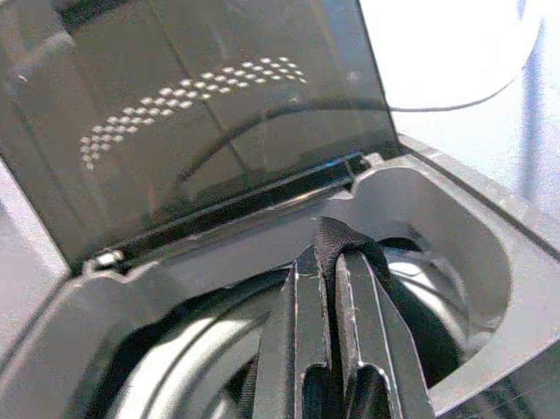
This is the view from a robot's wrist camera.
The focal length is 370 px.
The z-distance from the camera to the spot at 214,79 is 37 centimetres.
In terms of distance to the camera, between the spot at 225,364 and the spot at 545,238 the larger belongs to the spot at 225,364.
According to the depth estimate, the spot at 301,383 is 7 centimetres from the camera.
